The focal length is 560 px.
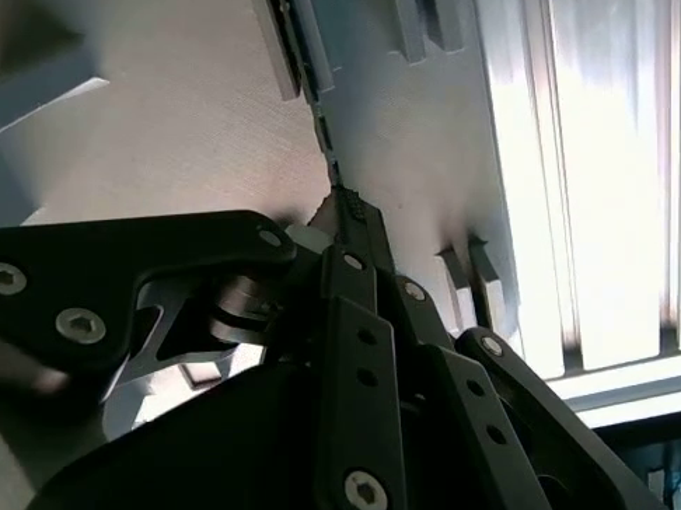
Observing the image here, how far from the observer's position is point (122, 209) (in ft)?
0.638

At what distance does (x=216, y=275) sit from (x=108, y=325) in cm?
3.0

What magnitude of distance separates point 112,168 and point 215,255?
0.105 metres

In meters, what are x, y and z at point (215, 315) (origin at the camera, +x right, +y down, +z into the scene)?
(-0.025, 0.012, 0.110)

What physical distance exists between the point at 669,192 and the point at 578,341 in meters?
0.070

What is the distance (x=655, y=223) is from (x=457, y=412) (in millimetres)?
158

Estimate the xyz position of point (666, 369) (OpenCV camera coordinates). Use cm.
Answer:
(14.0, 4.9, 24.5)

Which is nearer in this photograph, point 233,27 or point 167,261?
point 167,261

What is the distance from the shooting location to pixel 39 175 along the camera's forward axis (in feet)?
0.613

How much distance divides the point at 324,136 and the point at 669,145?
119 millimetres

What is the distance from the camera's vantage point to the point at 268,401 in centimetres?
8.0

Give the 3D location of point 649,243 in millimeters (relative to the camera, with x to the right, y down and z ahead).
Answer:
(115, -4, 213)

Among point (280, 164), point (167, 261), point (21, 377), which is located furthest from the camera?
point (280, 164)

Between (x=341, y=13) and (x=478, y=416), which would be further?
(x=341, y=13)

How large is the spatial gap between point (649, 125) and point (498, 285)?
7.4 cm

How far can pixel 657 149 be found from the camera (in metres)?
0.195

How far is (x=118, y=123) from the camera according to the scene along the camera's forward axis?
7.06 inches

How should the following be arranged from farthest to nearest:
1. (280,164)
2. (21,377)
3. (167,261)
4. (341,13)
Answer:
(280,164)
(341,13)
(167,261)
(21,377)

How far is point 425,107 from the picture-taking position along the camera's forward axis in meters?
0.181

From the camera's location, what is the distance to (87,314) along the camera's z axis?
77mm

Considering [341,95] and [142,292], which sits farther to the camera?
[341,95]

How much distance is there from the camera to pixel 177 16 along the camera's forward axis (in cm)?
16.4

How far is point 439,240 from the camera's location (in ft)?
0.673
